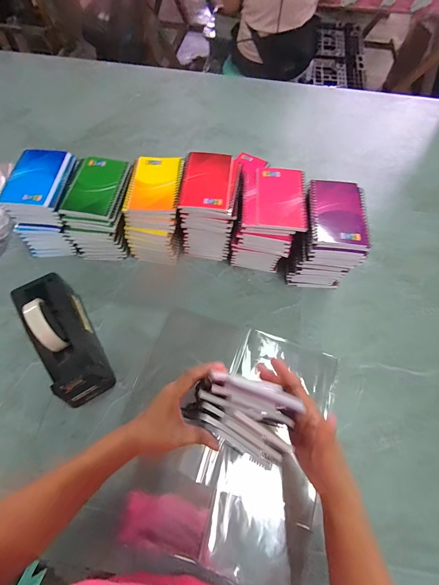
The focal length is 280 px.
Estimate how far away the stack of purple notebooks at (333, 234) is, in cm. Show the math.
Endpoints: (347, 181), (319, 288)
Physical span ≈ 20.0 cm
Span in pixels = √((347 - 319)² + (288 - 181)²) = 111 px
Depth = focal length × physical span / span in pixels = 280 × 20.0 / 111 = 50.5 cm
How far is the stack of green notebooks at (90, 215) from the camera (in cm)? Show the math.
Endpoints: (94, 157), (94, 260)
Physical span ≈ 20.2 cm
Span in pixels = 260 - 157 = 103 px
Depth = focal length × physical span / span in pixels = 280 × 20.2 / 103 = 54.9 cm
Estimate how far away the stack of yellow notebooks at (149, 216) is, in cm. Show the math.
Endpoints: (154, 157), (150, 262)
Physical span ≈ 20.5 cm
Span in pixels = √((154 - 150)² + (262 - 157)²) = 105 px
Depth = focal length × physical span / span in pixels = 280 × 20.5 / 105 = 54.7 cm
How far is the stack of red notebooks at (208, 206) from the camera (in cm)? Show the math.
Endpoints: (212, 153), (201, 258)
Physical span ≈ 20.5 cm
Span in pixels = √((212 - 201)² + (258 - 153)²) = 106 px
Depth = focal length × physical span / span in pixels = 280 × 20.5 / 106 = 54.2 cm
